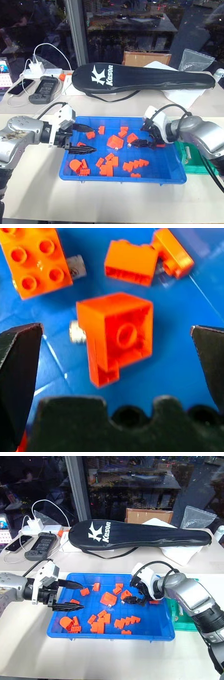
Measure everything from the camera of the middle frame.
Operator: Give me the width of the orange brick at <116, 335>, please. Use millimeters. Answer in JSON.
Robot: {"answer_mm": 35}
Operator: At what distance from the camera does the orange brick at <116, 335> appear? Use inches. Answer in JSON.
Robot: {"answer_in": 4.7}
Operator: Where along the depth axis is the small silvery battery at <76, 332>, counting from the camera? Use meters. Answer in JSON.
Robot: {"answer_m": 0.138}
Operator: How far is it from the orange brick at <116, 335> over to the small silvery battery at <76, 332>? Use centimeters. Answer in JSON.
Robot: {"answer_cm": 2.8}
